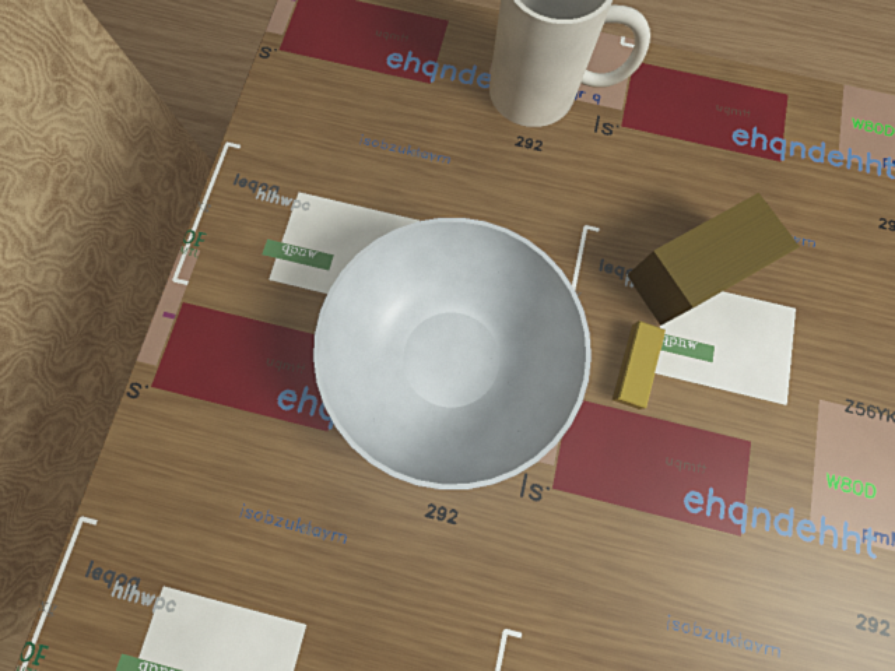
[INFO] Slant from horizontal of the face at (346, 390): 58 deg
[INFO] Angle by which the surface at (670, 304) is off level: 90 deg
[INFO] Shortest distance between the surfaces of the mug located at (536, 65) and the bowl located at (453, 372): 117 mm
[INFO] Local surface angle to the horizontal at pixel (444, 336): 0 deg
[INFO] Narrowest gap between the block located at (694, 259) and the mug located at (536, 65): 124 mm
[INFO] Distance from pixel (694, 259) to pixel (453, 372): 180 mm
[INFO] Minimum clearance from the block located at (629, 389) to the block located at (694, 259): 7 mm
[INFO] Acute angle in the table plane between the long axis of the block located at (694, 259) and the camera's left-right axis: 29 deg
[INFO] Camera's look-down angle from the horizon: 77 deg
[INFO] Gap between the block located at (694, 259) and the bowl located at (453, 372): 63 mm
